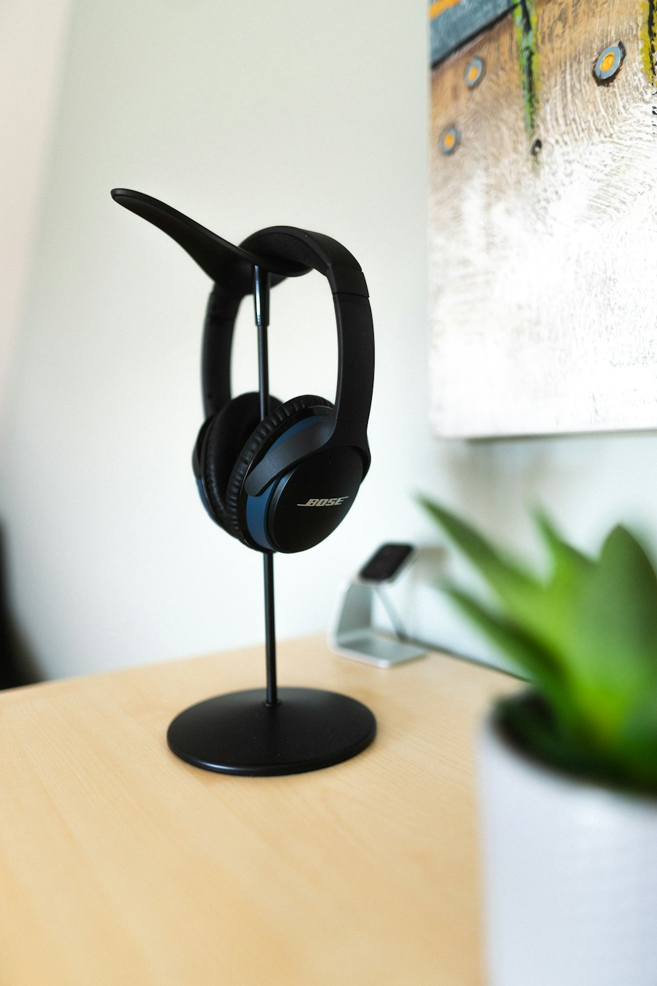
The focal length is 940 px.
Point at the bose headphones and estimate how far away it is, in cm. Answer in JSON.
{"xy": [295, 434], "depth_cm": 51.5}
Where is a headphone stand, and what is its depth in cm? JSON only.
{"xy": [269, 711], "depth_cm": 57.6}
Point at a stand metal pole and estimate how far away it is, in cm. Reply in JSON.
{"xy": [265, 410], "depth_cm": 56.4}
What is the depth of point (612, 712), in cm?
31.6
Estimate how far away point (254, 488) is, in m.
0.517
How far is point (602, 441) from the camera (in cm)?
60.7
